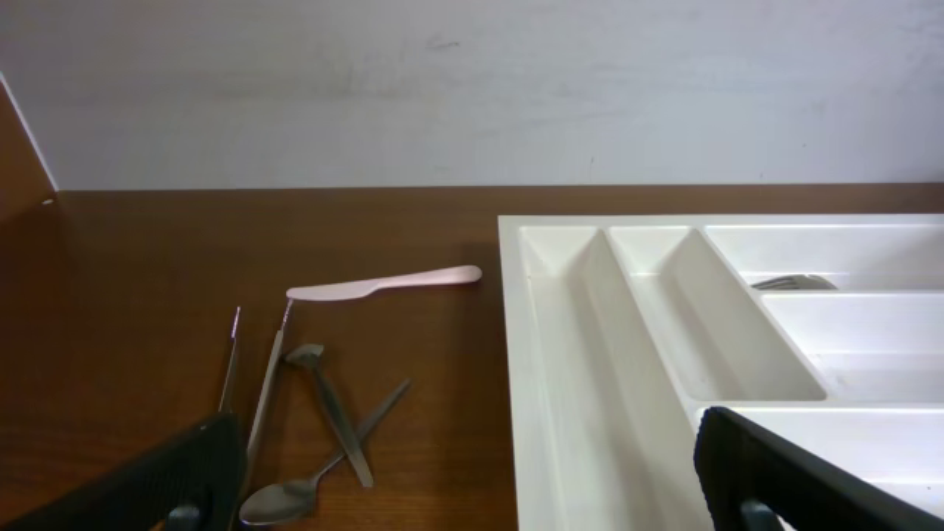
* **left or right from the jaws to the spoon at column 280, row 503:** Left
* **the spoon at column 280, row 503 depth along approach from the gripper tips:** 10.4 centimetres
